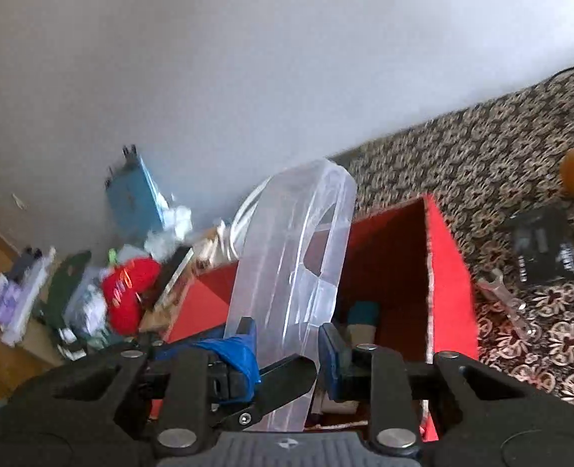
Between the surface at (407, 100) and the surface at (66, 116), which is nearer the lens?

The surface at (407, 100)

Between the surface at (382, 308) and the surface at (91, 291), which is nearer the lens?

The surface at (382, 308)

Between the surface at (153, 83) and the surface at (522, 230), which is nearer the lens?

The surface at (522, 230)

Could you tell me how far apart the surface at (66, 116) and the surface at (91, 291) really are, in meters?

Around 0.49 m

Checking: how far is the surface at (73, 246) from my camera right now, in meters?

Around 1.47 m

